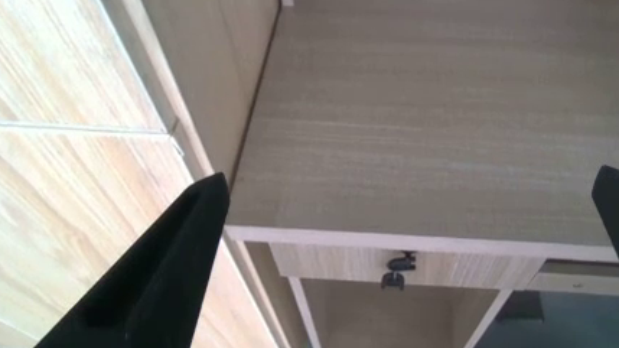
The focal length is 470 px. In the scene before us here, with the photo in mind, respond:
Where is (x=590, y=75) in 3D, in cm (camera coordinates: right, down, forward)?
(31.7, -11.2, 52.1)

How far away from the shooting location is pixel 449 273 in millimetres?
498

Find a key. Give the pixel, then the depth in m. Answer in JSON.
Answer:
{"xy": [394, 277], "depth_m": 0.469}

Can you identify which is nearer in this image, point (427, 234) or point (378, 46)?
point (427, 234)

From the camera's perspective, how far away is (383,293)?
0.98m

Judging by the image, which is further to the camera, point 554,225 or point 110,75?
point 554,225

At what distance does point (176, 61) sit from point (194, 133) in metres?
0.06

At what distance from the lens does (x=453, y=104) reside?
0.51 metres

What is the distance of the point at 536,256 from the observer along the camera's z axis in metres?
0.41

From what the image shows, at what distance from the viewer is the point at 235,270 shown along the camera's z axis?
53.7 centimetres

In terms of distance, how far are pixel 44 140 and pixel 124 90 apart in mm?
103

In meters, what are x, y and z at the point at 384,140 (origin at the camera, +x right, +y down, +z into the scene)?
(0.075, -0.032, 0.482)

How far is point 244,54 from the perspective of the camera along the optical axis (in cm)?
49.4

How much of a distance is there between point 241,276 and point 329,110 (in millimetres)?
212

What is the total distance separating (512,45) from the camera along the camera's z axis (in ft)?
1.83

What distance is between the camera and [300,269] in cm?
53.4

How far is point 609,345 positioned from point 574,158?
0.77 meters

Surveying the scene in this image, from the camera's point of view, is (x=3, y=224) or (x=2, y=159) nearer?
(x=2, y=159)
